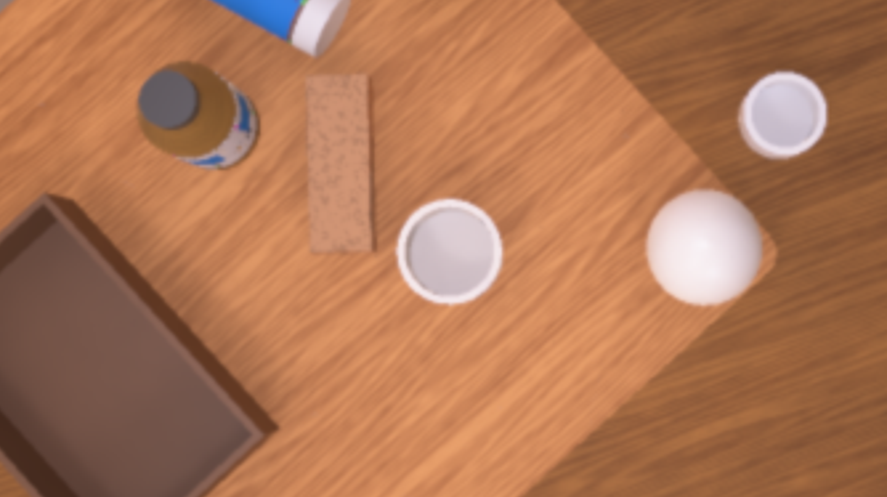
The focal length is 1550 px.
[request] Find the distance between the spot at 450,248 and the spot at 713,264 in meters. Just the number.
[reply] 0.161
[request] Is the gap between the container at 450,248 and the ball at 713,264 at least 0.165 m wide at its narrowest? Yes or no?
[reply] no
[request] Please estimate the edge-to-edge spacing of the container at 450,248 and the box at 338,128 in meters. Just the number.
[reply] 0.017
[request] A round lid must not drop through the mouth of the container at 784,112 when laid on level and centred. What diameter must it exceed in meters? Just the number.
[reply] 0.040
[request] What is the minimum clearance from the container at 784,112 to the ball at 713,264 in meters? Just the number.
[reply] 0.036
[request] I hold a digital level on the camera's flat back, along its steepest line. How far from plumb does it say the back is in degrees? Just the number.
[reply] 86
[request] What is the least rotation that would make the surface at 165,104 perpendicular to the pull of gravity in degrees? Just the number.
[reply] 0
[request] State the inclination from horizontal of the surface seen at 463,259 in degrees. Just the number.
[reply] 0
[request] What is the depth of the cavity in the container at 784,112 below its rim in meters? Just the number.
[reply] 0.023
